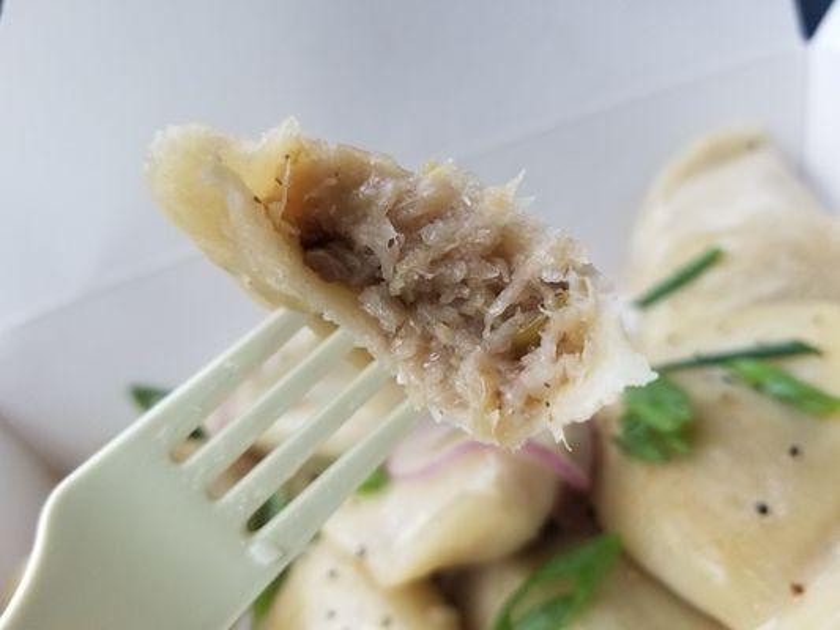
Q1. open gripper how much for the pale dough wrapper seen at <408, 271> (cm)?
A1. 2.8 cm

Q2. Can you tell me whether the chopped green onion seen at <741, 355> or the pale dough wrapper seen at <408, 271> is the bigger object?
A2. The pale dough wrapper

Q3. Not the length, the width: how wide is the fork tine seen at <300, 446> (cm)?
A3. 0.4 cm

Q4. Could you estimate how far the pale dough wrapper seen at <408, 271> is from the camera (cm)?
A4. 21.4 cm

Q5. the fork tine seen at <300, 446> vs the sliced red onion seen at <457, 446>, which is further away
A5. The sliced red onion

